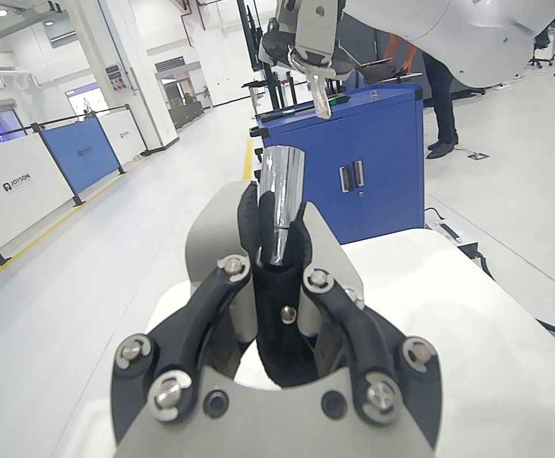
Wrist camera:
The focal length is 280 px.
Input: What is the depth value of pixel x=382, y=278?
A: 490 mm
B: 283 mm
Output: A
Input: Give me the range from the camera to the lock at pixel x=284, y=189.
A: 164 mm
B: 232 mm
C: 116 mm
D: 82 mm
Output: C
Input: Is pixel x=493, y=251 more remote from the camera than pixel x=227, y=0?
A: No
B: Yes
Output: A
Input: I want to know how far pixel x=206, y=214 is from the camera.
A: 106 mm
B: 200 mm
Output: A
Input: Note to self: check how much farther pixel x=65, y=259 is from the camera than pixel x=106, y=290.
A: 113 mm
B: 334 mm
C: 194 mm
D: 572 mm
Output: D
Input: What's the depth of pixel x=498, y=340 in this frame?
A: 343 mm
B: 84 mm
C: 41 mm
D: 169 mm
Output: A
